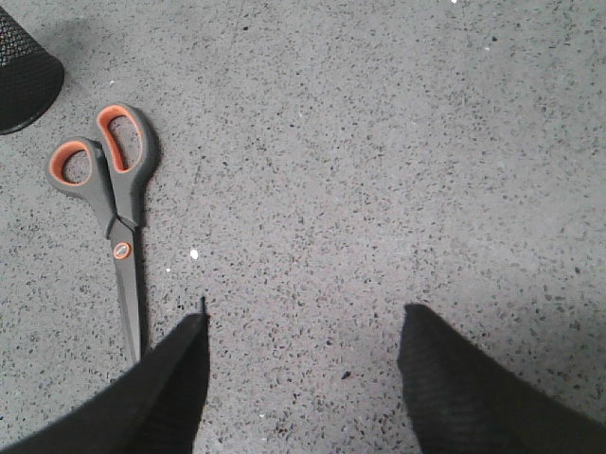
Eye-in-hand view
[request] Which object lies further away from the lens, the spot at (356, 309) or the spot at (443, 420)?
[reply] the spot at (356, 309)
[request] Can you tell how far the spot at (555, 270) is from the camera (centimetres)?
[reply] approximately 22.1 cm
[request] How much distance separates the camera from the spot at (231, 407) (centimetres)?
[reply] approximately 23.2 cm
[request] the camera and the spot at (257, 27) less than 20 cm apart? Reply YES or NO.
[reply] NO
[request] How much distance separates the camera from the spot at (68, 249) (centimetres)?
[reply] approximately 30.3 cm
